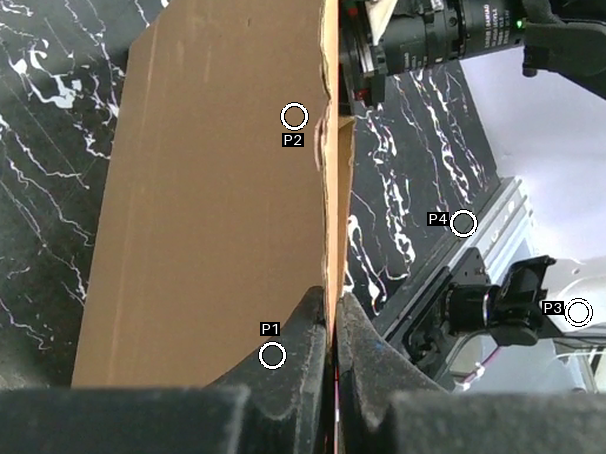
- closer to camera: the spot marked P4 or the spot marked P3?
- the spot marked P3
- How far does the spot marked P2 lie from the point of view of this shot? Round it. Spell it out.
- sixteen centimetres
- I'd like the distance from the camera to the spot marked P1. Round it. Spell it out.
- nine centimetres
